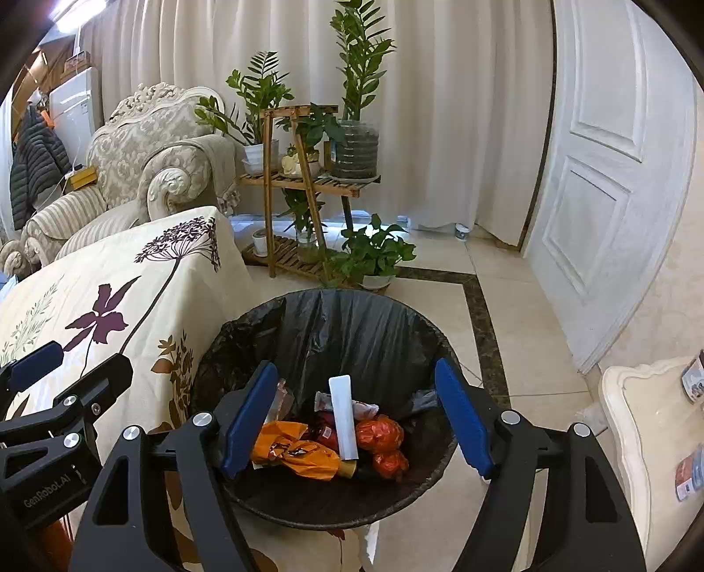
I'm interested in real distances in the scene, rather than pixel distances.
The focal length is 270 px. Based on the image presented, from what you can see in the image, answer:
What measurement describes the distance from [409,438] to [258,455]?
0.16 meters

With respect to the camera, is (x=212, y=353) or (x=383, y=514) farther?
(x=212, y=353)

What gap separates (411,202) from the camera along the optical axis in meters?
1.50

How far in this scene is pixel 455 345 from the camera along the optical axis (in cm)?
94.8

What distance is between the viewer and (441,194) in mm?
1418

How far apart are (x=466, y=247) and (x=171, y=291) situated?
5.131 feet

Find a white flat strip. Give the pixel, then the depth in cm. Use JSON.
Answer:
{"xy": [346, 418], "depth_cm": 25.2}

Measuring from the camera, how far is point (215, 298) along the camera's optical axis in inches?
11.31

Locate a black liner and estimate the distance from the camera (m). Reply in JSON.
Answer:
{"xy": [352, 326], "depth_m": 0.322}

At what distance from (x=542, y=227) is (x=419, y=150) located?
0.80 meters

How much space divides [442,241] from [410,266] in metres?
0.37

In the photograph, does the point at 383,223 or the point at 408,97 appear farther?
the point at 383,223

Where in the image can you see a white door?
[607,176]

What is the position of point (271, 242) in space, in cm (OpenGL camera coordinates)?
(-36.9, 23.4, -112.9)

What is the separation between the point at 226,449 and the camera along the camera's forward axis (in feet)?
0.20

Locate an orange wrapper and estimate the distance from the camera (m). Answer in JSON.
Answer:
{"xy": [299, 453], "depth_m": 0.205}

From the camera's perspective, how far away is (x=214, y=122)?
804 mm

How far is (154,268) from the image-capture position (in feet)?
0.81

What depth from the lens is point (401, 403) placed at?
0.29 m

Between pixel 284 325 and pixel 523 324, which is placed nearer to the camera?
pixel 284 325

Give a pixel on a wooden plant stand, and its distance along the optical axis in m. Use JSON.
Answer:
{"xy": [308, 185], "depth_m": 0.867}

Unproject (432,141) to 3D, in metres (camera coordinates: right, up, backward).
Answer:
(0.406, 0.812, -1.210)

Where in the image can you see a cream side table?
[651,431]
